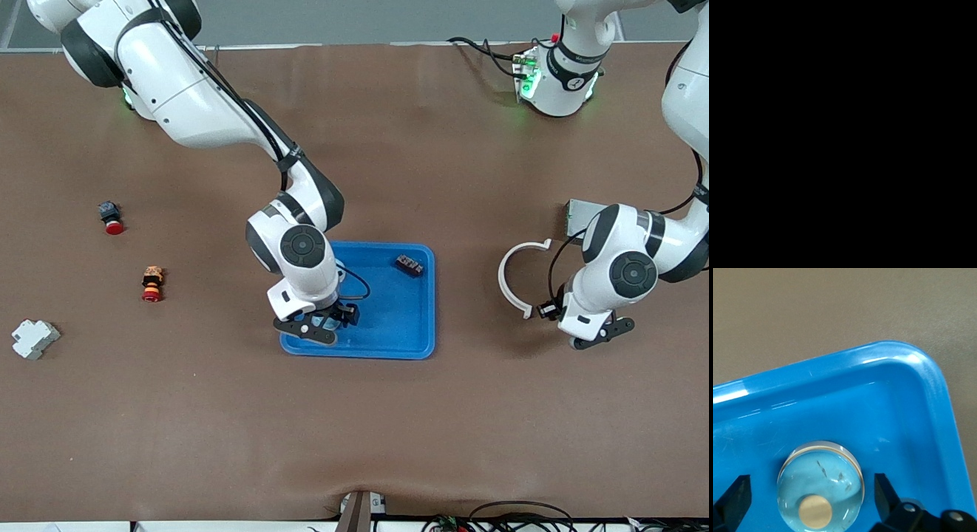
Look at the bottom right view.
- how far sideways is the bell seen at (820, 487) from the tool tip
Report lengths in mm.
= right by 7
